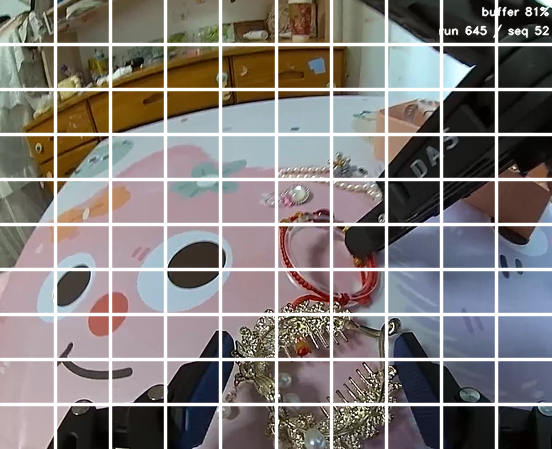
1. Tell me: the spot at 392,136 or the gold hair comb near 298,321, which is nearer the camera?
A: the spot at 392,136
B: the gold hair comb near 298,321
B
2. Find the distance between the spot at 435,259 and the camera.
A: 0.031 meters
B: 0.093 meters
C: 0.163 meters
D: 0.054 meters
C
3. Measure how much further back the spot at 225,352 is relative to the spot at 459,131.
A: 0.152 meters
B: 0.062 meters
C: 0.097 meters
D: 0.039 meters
D
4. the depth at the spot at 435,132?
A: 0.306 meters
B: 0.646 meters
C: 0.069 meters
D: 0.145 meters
C
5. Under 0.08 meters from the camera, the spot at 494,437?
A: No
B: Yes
B
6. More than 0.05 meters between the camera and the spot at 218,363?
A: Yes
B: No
A
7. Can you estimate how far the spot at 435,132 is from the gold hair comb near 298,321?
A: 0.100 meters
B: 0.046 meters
A
